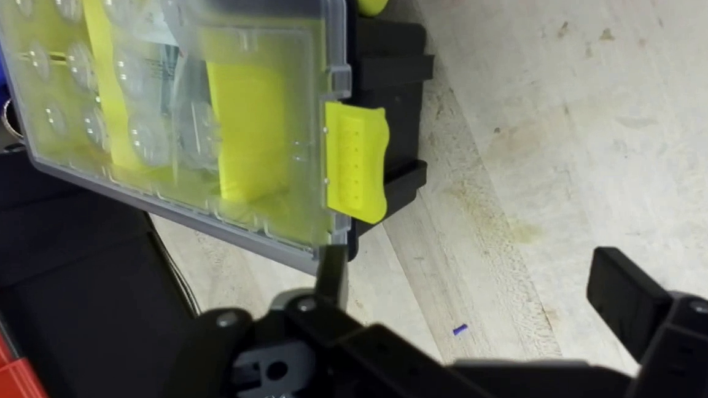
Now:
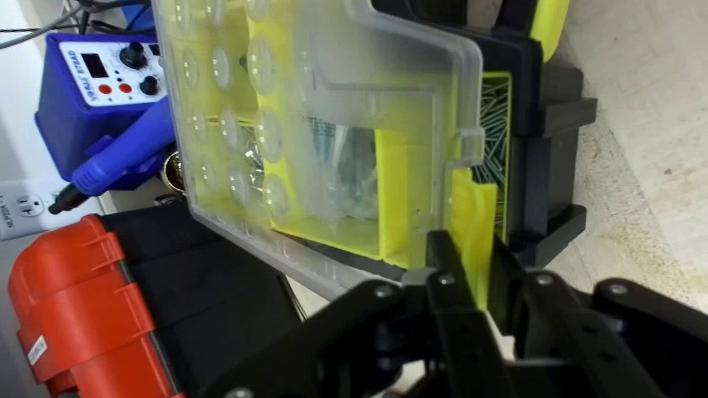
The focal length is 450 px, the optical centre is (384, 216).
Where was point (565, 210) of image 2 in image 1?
[409, 164]
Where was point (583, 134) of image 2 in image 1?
[427, 91]
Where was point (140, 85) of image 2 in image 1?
out of view
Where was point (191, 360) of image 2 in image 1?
[38, 322]
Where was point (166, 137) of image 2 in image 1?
[2, 75]
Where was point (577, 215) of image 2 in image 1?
[421, 167]
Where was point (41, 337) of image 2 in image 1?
out of view
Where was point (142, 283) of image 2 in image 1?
out of view
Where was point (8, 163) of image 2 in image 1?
out of view
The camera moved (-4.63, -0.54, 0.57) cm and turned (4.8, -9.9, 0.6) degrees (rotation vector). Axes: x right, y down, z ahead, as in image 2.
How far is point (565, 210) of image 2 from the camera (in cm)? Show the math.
Match in image 1: (409, 164)
Lens distortion: small
Corrected for the turn = (409, 164) rotated by (-4.8, 9.9, -0.6) degrees = (488, 201)
Shift in x = 488 - 565 = -77 px
Pixels from centre = 488 - 384 = 104 px
Depth = (focal length * move right - pixels from centre * move ahead) / shift = (450 * (-4.63) - 104 * 0.57) / (-77) = (-2083.5 - 59.28) / (-77) = -2142.78 / (-77) = 27.8 cm
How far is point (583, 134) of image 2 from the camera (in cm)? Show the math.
Match in image 1: (427, 91)
Lens distortion: small
Corrected for the turn = (427, 91) rotated by (-4.8, 9.9, -0.6) degrees = (505, 127)
Shift in x = 505 - 583 = -78 px
Pixels from centre = 505 - 384 = 121 px
Depth = (focal length * move right - pixels from centre * move ahead) / shift = (450 * (-4.63) - 121 * 0.57) / (-78) = (-2083.5 - 68.97) / (-78) = -2152.47 / (-78) = 27.6 cm
